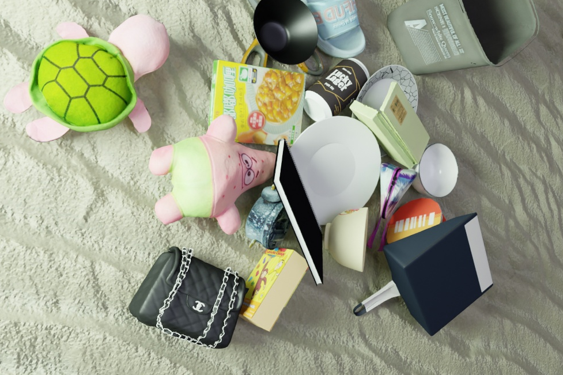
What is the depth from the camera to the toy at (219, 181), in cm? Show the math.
Opposite edges: (148, 165), (275, 165)
Actual size across the view ≈ 20.2 cm
Apparent size = 275 - 148 = 127 px
Focal length ≈ 530 px
Distance from the camera = focal length · actual size / apparent size = 530 · 20.2 / 127 = 84.3 cm
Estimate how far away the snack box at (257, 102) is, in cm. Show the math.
Opposite edges: (210, 102), (302, 102)
Actual size across the view ≈ 15.9 cm
Apparent size = 302 - 210 = 92 px
Distance from the camera = focal length · actual size / apparent size = 530 · 15.9 / 92 = 91.6 cm
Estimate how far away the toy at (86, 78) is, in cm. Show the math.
Opposite edges: (4, 105), (165, 27)
Actual size across the view ≈ 25.1 cm
Apparent size = √((165 - 4)² + (105 - 27)²) = 179 px
Distance from the camera = focal length · actual size / apparent size = 530 · 25.1 / 179 = 74.3 cm
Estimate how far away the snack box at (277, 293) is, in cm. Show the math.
Opposite edges: (293, 249), (249, 321)
Actual size across the view ≈ 14.1 cm
Apparent size = √((293 - 249)² + (321 - 249)²) = 84 px
Distance from the camera = focal length · actual size / apparent size = 530 · 14.1 / 84 = 89.0 cm
